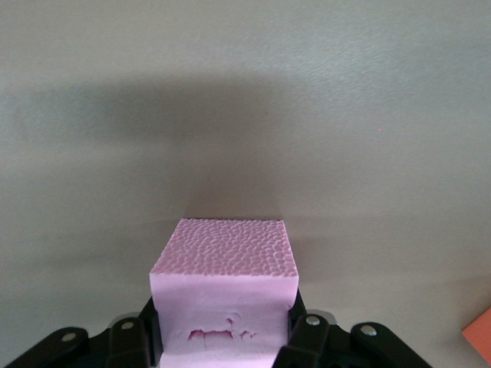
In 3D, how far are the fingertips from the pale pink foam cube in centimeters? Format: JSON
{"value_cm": 5}
